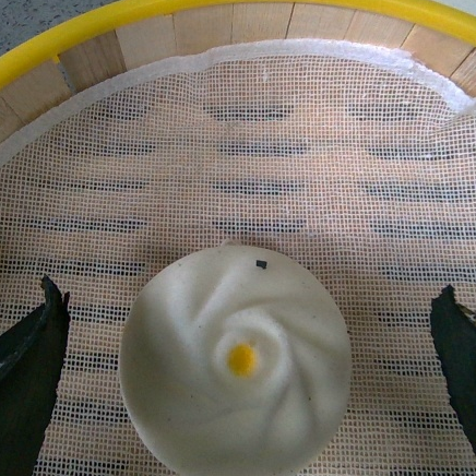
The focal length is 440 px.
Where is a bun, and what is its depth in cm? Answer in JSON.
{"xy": [235, 371], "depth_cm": 8.8}
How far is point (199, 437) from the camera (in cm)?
8.7
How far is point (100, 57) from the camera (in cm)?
12.3
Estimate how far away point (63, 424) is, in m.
0.115
